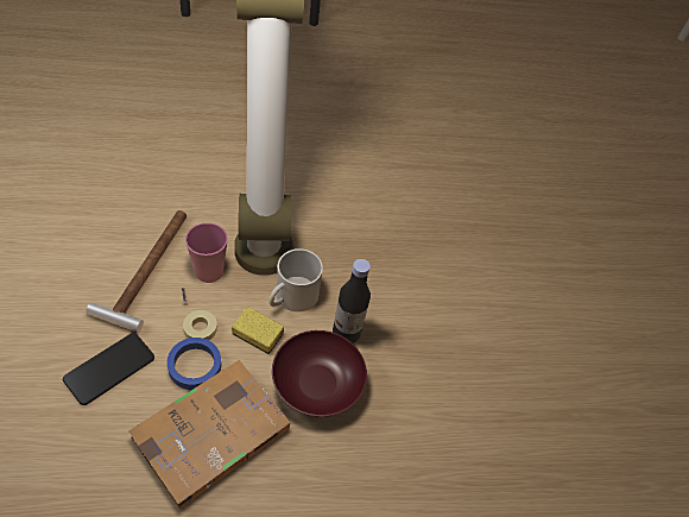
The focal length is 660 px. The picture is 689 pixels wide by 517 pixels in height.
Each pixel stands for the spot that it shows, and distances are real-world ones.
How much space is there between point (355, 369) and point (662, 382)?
653 mm

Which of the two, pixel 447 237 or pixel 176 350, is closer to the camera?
pixel 176 350

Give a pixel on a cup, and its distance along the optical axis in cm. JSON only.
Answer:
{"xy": [207, 244], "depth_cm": 140.1}

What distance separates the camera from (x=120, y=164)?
1.582 m

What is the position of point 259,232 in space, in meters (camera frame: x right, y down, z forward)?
(-0.172, -0.053, 1.341)

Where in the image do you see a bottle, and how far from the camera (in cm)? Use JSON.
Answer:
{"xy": [353, 303], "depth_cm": 124.3}

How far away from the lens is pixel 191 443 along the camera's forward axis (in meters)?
1.166

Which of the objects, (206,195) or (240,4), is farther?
(206,195)

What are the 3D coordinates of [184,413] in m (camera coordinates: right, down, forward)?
(-0.290, 0.280, 1.199)

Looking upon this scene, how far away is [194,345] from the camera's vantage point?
1298 mm

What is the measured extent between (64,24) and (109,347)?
1.079m

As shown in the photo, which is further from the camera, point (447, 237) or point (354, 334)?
point (447, 237)

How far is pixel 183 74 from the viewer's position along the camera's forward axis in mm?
1807

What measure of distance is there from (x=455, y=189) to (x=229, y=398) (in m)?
0.785

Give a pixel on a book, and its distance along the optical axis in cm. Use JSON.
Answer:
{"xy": [209, 432], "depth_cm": 118.3}

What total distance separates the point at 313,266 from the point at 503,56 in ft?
3.458

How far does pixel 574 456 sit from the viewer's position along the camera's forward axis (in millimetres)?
1264

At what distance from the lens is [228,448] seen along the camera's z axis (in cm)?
116.9

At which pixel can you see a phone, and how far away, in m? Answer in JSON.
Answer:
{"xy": [108, 369], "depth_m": 1.255}

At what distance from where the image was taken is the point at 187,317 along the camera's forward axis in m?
1.329

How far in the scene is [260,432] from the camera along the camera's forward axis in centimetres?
119.4
